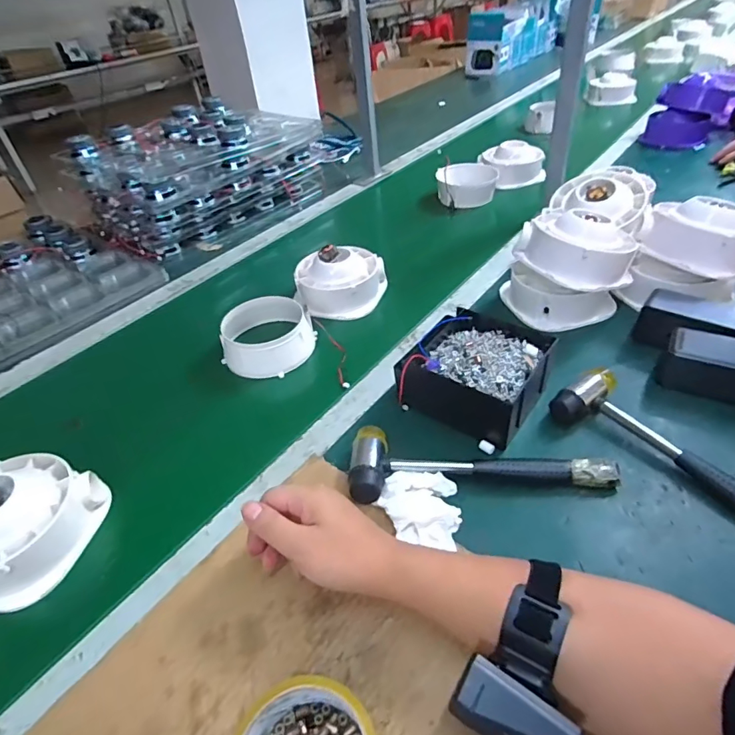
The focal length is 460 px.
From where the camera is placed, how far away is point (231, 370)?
24.49 inches

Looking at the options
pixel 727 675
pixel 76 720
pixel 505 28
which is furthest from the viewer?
pixel 505 28

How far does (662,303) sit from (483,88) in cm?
165.0

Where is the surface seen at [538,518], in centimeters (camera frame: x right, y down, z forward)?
(15.5, 13.6, 41.7)

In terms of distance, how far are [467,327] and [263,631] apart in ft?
1.228

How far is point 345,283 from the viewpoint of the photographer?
686mm

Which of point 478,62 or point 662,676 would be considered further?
point 478,62

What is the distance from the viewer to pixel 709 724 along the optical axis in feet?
0.827

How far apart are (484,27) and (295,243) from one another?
133.6 cm

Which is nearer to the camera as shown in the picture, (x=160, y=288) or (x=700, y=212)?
(x=700, y=212)

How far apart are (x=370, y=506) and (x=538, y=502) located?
156 millimetres

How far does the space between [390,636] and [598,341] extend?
0.444m

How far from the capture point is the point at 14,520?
1.366ft

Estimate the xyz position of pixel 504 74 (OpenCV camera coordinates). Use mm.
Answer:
(537, -1150, 1808)

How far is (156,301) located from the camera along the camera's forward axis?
0.777 m

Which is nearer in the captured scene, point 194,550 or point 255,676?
point 255,676

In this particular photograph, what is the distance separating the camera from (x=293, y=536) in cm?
34.4

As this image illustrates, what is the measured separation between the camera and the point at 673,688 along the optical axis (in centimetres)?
26.1

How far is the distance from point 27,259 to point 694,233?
111.7cm

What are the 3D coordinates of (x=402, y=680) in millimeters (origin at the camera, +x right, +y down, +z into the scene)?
(25, 227, 333)

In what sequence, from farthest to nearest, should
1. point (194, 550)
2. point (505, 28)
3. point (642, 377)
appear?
point (505, 28) > point (642, 377) > point (194, 550)

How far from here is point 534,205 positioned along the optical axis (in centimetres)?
93.7

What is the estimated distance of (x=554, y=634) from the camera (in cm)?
28.4
